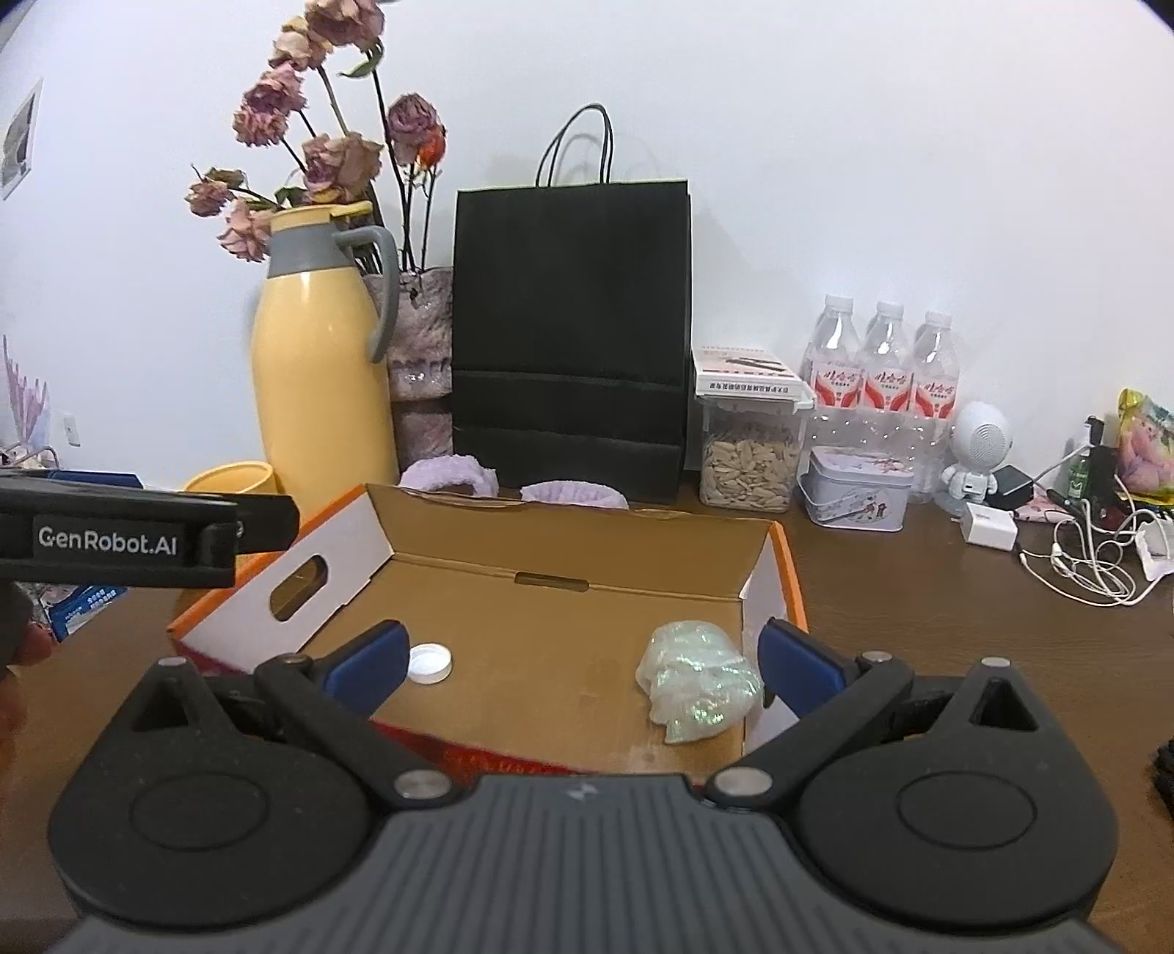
Q1. Measuring horizontal pixel position from the image's left edge, is the crumpled iridescent wrapper @ x=698, y=683 nearer to that edge than the white bottle cap @ x=430, y=663?
A1. No.

Q2. If the image is given a quarter turn counterclockwise, would the white bottle cap @ x=430, y=663 end up below or above the crumpled iridescent wrapper @ x=698, y=683?
A2. Below.

